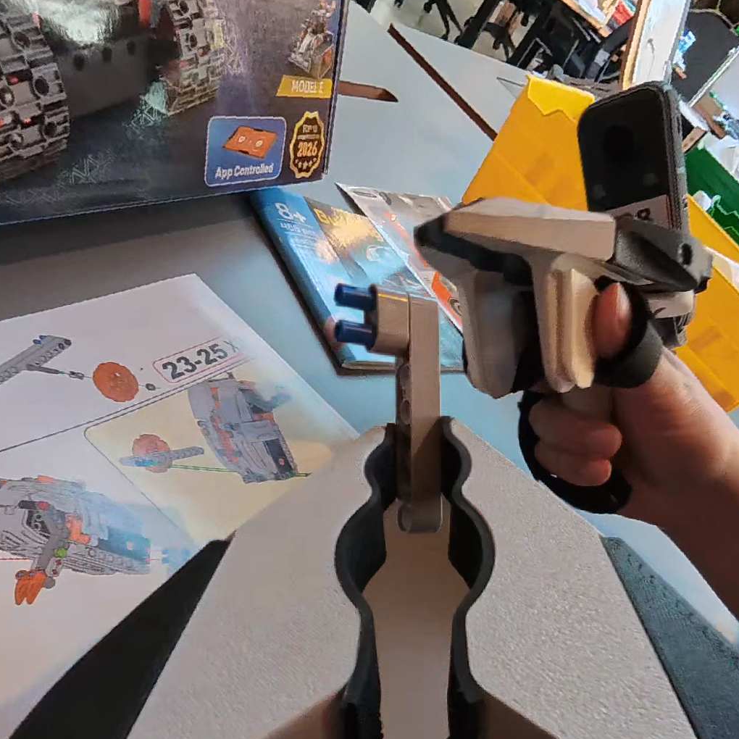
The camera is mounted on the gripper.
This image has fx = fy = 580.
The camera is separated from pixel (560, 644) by 7 cm.
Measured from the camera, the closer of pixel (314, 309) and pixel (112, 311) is pixel (112, 311).
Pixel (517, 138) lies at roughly 48 cm from the camera.
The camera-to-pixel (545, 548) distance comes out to 9 cm.
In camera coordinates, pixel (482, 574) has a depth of 8 cm.
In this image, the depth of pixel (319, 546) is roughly 9 cm.
